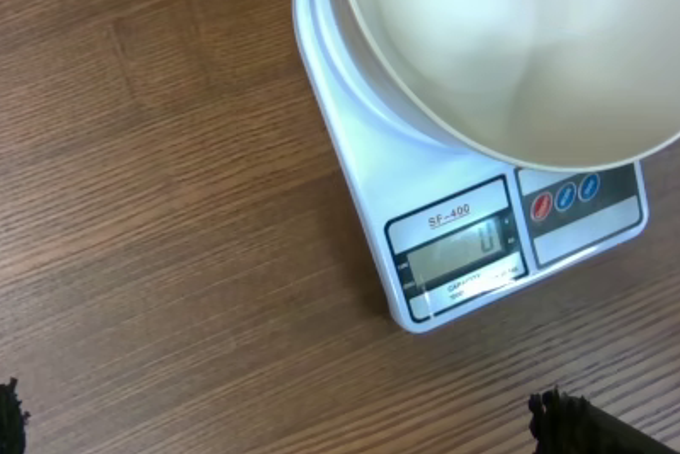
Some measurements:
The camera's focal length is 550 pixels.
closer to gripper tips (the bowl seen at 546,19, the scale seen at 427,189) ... the scale
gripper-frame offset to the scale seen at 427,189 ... right: 0.065 m, down: 0.029 m, forward: 0.174 m
